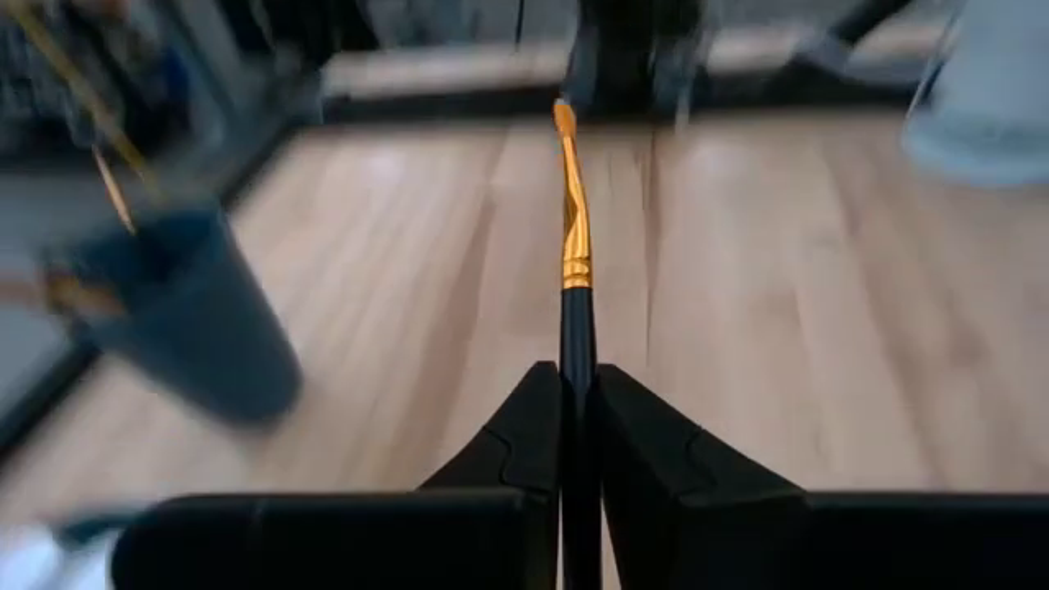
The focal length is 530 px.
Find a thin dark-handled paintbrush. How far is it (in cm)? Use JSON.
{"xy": [581, 481], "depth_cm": 8.8}
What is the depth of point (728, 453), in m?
0.068
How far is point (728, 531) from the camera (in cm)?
4.6
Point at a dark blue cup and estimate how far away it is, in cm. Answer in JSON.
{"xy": [199, 335], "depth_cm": 24.6}
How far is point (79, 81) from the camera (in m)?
2.205
